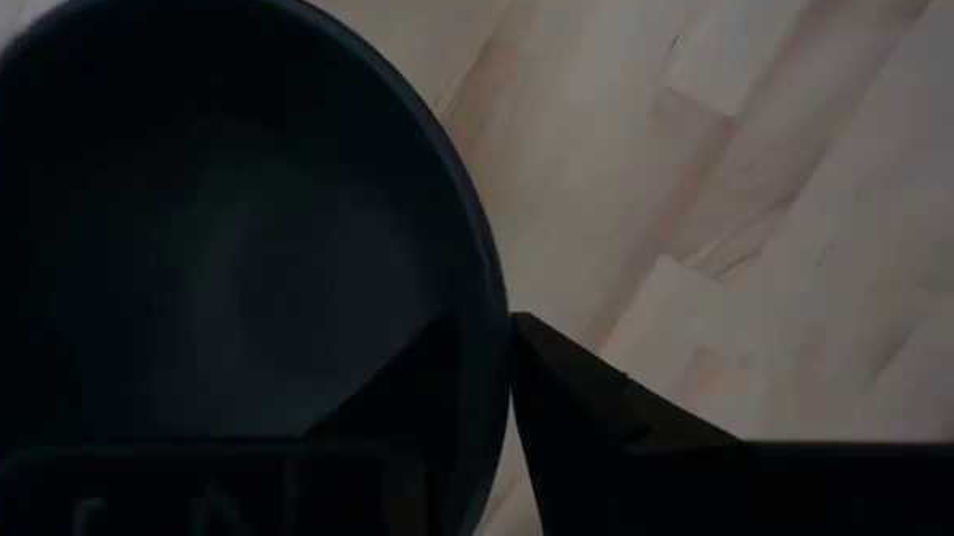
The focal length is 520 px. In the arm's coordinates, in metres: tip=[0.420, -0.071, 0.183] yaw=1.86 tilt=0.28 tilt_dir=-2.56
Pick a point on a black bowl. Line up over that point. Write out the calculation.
Black bowl: pixel (210, 236)
Going straight down, the gripper lands at: (490, 259)
Error right in the image ≈ -0.092 m
Error up in the image ≈ 0.019 m
Image right, in the arm's axes = (cos(yaw), sin(yaw)) = (cos(1.86), sin(1.86)) = (-0.285, 0.958)
Image up, in the arm's axes = (-sin(yaw), cos(yaw)) = (-0.958, -0.285)
Move = error right · image right + error up · image up = -0.092 · (-0.285, 0.958) + 0.019 · (-0.958, -0.285) = (0.008, -0.094) m
Target = tip + move = (0.420, -0.071) + (0.008, -0.094) = (0.428, -0.165) m
Distance to move = √(0.008² + (-0.094)²) = 0.094 m
Lined up before the move (within 0.02 m)? 0.094 ≥ 0.02, so no
